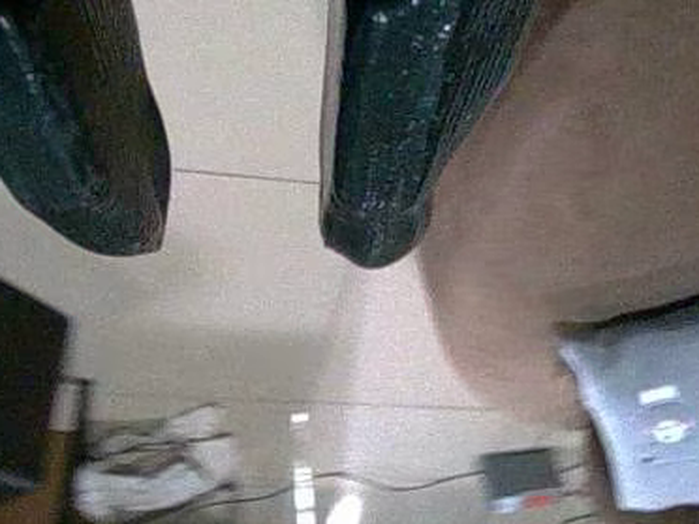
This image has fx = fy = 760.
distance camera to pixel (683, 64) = 21 inches.
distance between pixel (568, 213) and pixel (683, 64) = 5 inches.
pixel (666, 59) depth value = 21 inches.
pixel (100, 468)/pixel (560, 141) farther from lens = Pixel (100, 468).
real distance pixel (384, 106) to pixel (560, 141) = 21 inches.
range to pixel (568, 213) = 24 inches.
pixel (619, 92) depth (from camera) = 21 inches.
